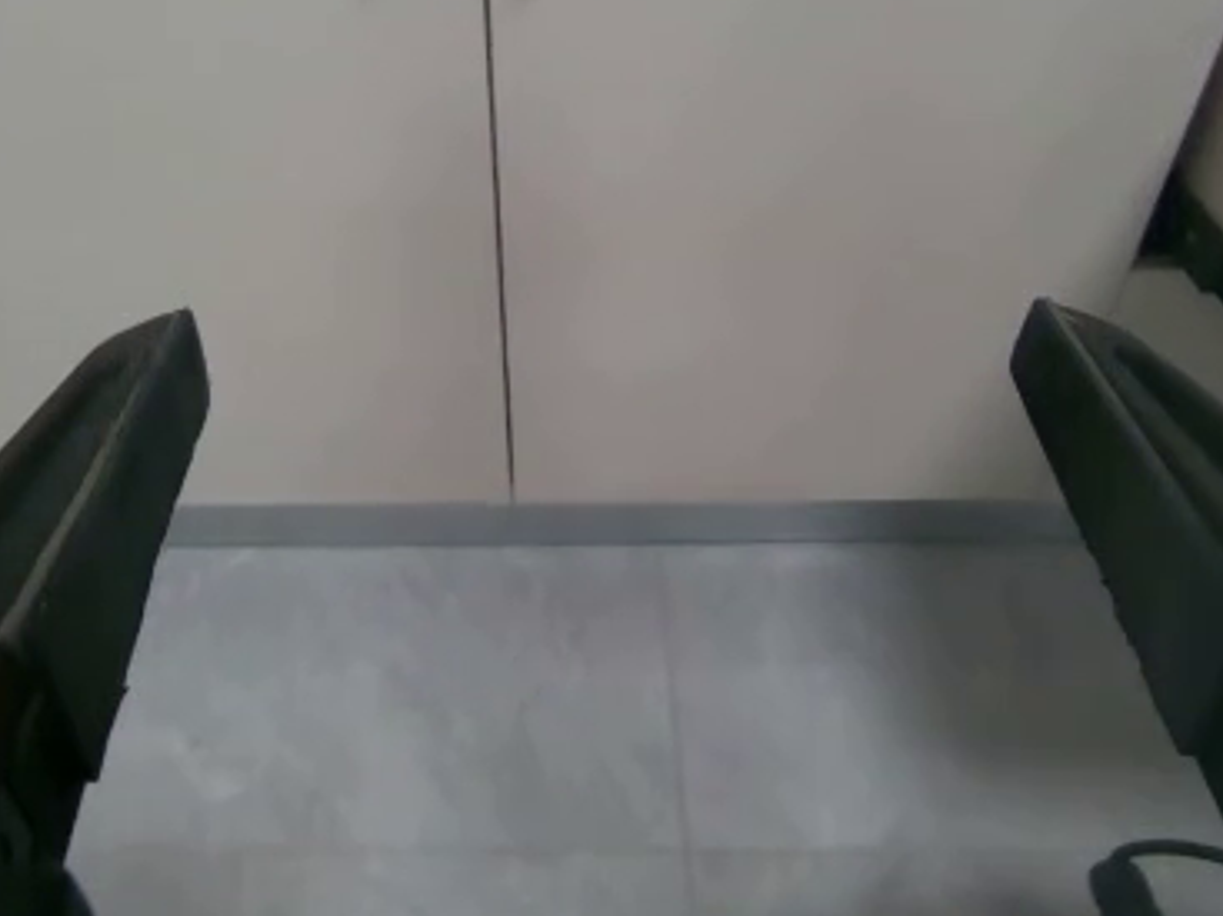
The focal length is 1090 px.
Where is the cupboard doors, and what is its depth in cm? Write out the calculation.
Position in the image: (811, 114)
Edges: (498, 139), (1178, 139)
Apparent size = 1178 - 498 = 680 px
Real size ≈ 41.4 cm
Distance = focal length × real size / apparent size = 1090 × 41.4 / 680 = 66.4 cm
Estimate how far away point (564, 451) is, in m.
0.846
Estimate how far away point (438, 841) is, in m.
0.800
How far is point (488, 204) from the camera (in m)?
0.689
